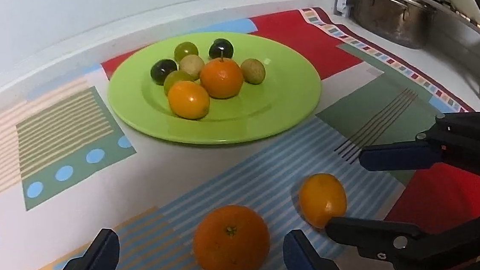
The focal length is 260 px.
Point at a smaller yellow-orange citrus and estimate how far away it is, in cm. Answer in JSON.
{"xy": [322, 200], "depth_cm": 14.1}
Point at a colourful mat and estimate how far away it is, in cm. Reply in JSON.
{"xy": [55, 139], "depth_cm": 22.6}
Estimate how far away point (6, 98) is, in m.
0.245
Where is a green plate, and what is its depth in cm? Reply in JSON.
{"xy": [290, 95], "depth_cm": 23.0}
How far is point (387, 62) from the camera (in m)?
0.316
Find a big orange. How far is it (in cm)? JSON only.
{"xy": [231, 242], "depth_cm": 12.1}
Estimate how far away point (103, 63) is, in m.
0.292
